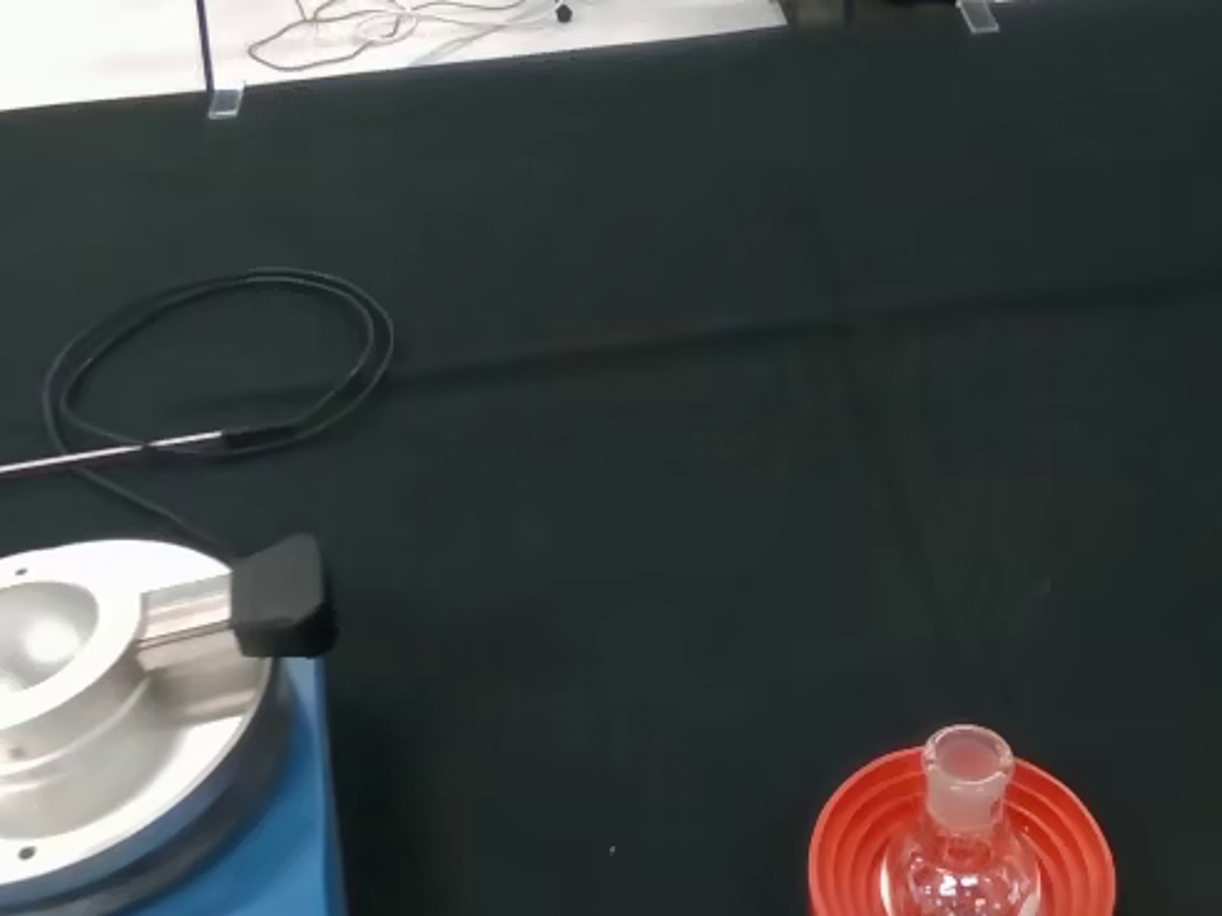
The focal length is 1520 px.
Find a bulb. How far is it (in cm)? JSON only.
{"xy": [964, 899], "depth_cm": 46.0}
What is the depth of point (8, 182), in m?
0.918
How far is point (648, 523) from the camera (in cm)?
66.9
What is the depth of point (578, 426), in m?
0.721
